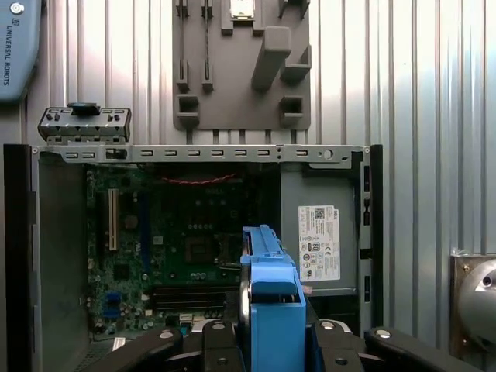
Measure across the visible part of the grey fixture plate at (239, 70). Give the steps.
Actual size ≈ 20.1 cm
Edge pixels: (173, 65), (311, 65)
Apparent size = 311 - 173 = 138 px
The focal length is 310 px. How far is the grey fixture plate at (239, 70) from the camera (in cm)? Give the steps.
Depth = focal length × actual size / apparent size = 310 × 20.1 / 138 = 45.2 cm
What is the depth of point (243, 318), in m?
0.12
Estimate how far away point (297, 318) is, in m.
0.11
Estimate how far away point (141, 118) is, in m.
0.46
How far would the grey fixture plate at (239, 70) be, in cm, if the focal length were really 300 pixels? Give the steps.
Depth = focal length × actual size / apparent size = 300 × 20.1 / 138 = 43.7 cm
